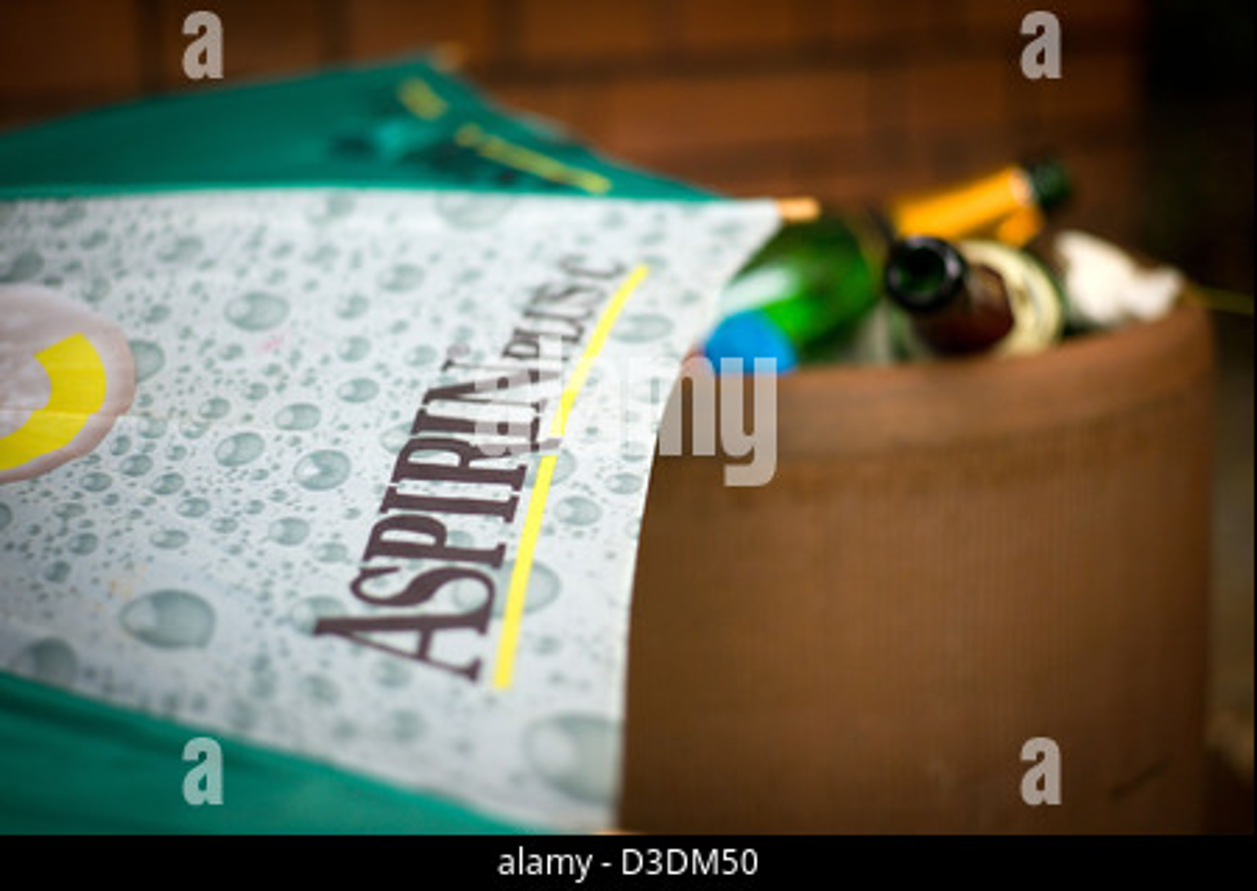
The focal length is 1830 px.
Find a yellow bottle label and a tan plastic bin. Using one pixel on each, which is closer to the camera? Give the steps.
Yellow bottle label: at (973, 210), depth ~ 119.9 cm
Tan plastic bin: at (939, 599), depth ~ 97.3 cm
Depths: 97.3 < 119.9
Closer to the camera: tan plastic bin
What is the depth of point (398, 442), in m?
0.824
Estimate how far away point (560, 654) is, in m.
0.760
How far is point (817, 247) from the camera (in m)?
1.086
